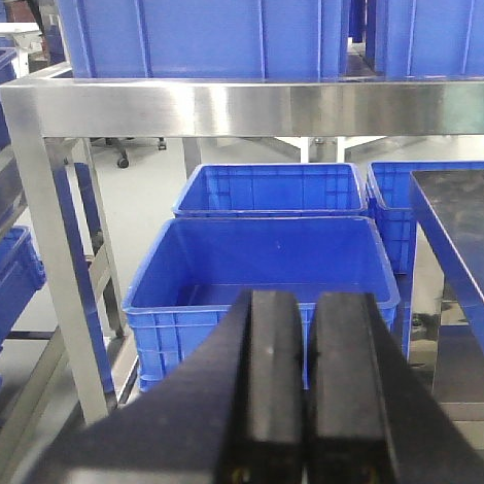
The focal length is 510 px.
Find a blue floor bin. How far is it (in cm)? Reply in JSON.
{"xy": [202, 260], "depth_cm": 103.4}
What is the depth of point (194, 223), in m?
1.00
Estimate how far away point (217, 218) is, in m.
1.00
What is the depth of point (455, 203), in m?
0.51
